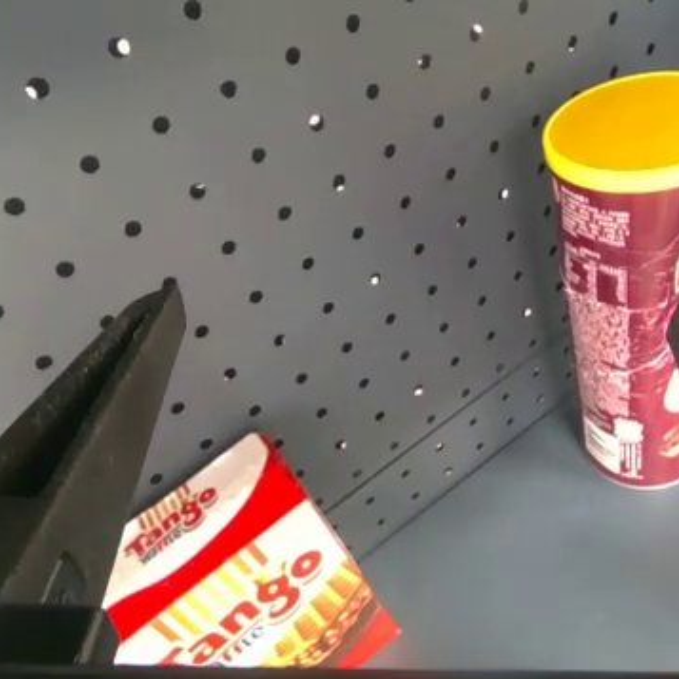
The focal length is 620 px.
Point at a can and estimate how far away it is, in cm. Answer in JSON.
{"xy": [645, 139], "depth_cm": 26.0}
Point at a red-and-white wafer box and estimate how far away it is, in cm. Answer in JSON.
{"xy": [238, 590], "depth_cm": 26.6}
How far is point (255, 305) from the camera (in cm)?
26.1
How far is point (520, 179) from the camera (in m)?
0.308
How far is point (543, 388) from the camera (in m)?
0.394
